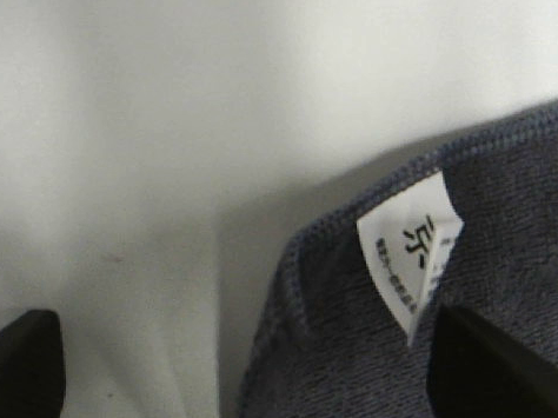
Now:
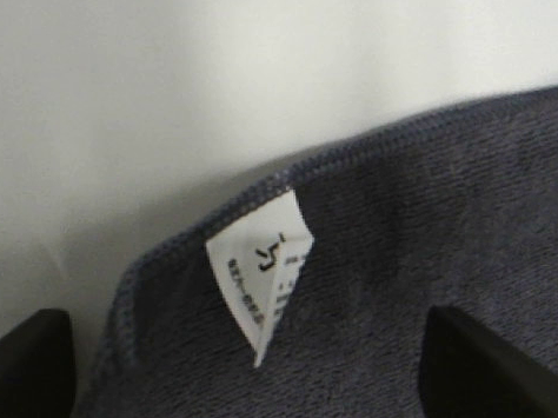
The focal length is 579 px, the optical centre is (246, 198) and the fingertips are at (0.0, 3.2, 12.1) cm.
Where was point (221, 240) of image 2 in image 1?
[372, 220]
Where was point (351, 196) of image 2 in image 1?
[501, 179]
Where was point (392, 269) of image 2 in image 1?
[542, 257]
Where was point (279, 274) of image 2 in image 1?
[434, 255]
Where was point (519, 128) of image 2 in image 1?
out of view
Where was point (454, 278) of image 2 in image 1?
out of view
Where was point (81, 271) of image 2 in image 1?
[231, 245]
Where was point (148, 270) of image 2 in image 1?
[307, 244]
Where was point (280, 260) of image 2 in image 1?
[436, 241]
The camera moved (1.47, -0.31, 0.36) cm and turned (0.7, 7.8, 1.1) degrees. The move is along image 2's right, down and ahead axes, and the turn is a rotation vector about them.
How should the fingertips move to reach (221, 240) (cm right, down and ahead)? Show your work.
Match in image 1: (372, 220)
Lens distortion: small
With the camera's turn undone = (372, 220) rotated by (-0.7, -7.8, -1.1) degrees = (292, 225)
Parallax in x = 292 - 221 = 71 px
Pixels from centre = 292 - 246 = 46 px
Depth = (focal length * move right - pixels from centre * move ahead) / parallax = (579 * 1.47 - 46 * 0.36) / 71 = (851.13 - 16.56) / 71 = 834.57 / 71 = 11.8 cm
Right of the camera = (x - centre x) * depth / focal length = (221 - 246) * 11.8 / 579 = -0.5 cm
Down from the camera = (y - centre y) * depth / focal length = (240 - 198) * 11.8 / 579 = 0.9 cm
From the fingertips = (right, down, depth) - fingertips = (-0.5, 0.9, 11.8) - (0.0, 3.2, 12.1) = (-0.5, -2.3, -0.3) cm
Would the fingertips close on that exact spot? no
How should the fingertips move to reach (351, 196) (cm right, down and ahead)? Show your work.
Match in image 1: (501, 179)
Lens distortion: small
With the camera's turn undone = (501, 179) rotated by (-0.7, -7.8, -1.1) degrees = (411, 183)
Parallax in x = 411 - 351 = 60 px
Pixels from centre = 411 - 246 = 165 px
Depth = (focal length * move right - pixels from centre * move ahead) / parallax = (579 * 1.47 - 165 * 0.36) / 60 = (851.13 - 59.4) / 60 = 791.73 / 60 = 13.2 cm
Right of the camera = (x - centre x) * depth / focal length = (351 - 246) * 13.2 / 579 = 2.4 cm
Down from the camera = (y - centre y) * depth / focal length = (196 - 198) * 13.2 / 579 = 0.0 cm
From the fingertips = (right, down, depth) - fingertips = (2.4, 0.0, 13.2) - (0.0, 3.2, 12.1) = (2.4, -3.2, 1.1) cm
Would the fingertips close on that exact spot? no
